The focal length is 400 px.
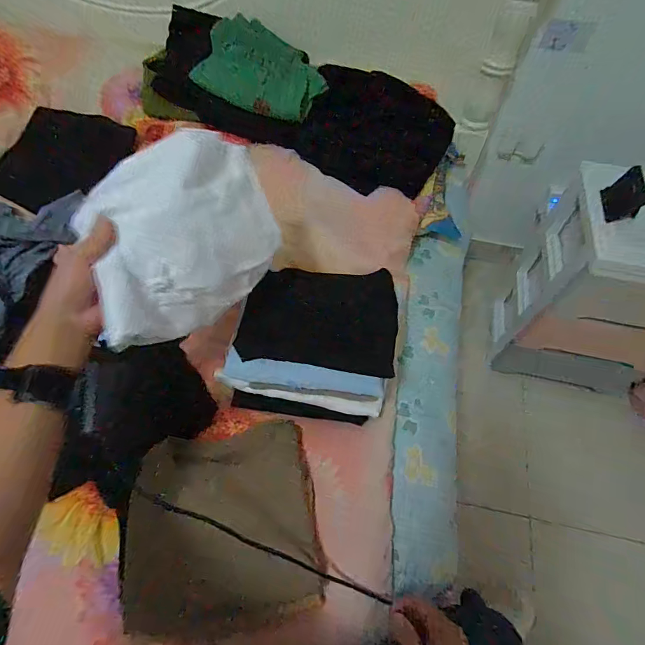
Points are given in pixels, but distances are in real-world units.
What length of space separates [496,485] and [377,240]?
872 mm

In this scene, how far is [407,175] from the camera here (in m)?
0.77

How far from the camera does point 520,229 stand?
1.13 metres

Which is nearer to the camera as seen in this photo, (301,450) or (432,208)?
(301,450)

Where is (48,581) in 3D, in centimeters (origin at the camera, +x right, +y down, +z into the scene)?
(-34.0, 32.1, 49.7)

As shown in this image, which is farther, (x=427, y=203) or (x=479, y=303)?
(x=479, y=303)

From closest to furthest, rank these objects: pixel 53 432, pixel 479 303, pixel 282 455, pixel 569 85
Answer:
pixel 53 432 < pixel 282 455 < pixel 569 85 < pixel 479 303

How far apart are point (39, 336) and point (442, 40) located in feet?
3.23

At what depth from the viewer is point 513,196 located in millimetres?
1135

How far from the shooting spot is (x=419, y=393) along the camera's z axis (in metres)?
0.69

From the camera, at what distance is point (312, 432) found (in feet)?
2.03

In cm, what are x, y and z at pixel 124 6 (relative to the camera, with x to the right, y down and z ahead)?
(-43.8, -70.1, 88.9)

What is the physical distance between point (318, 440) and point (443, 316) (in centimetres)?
34.6

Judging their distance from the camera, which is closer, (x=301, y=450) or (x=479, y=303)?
(x=301, y=450)

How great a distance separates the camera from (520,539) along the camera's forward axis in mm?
1017

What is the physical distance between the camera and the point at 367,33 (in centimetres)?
91.7

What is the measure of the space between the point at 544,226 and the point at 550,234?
0.07 m

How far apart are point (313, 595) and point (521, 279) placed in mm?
960

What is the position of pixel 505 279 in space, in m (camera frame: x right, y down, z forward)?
(0.541, -0.127, 1.185)

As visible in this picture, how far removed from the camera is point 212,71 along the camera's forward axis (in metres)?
0.80

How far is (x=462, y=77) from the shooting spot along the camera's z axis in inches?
35.88

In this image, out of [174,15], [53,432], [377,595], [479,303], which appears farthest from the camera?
[479,303]

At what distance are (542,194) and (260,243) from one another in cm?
90.7
